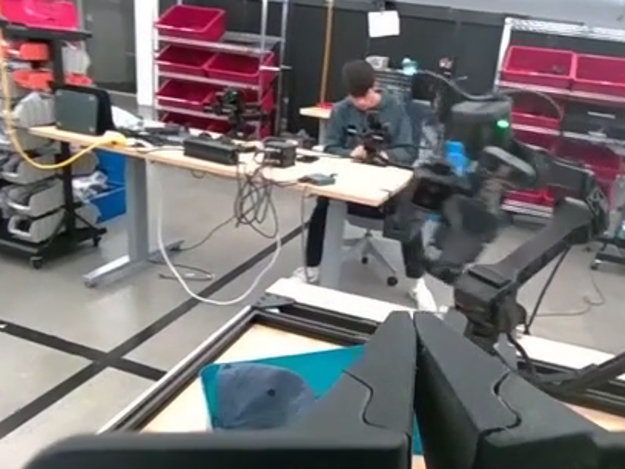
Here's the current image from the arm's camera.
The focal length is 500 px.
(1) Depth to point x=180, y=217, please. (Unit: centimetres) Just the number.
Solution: 395.9
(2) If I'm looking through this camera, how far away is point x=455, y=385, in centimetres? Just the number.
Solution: 6.9
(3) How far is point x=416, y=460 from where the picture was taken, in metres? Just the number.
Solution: 0.512
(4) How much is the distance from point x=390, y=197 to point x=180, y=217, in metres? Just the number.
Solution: 2.226
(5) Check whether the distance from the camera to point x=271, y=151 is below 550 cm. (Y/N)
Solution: Y
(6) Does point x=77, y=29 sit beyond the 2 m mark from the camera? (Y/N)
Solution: Y
